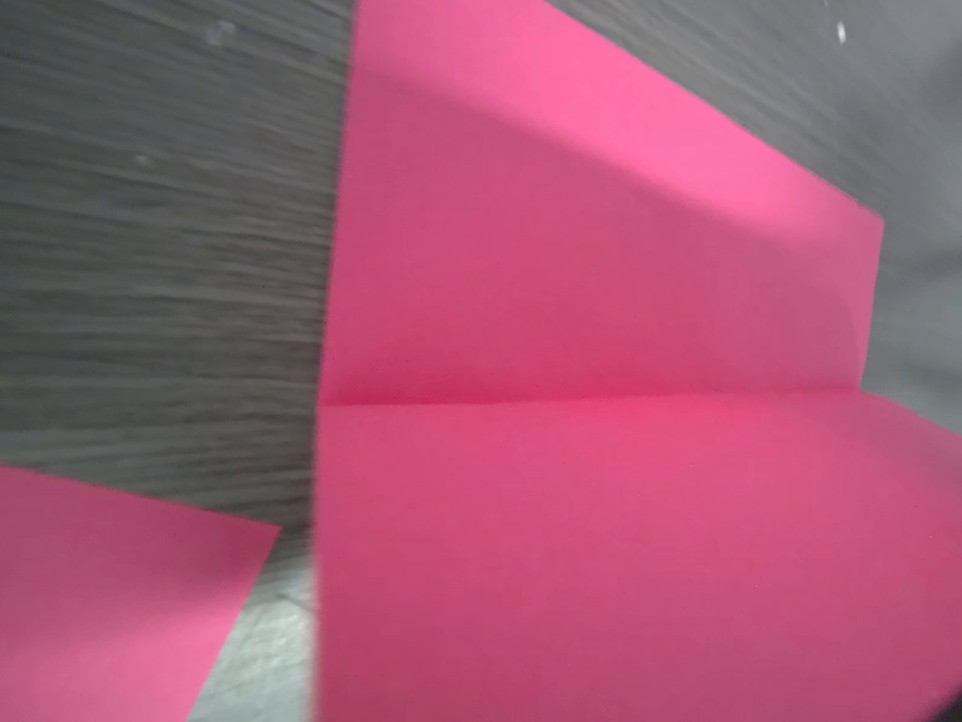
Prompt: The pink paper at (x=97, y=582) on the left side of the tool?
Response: yes

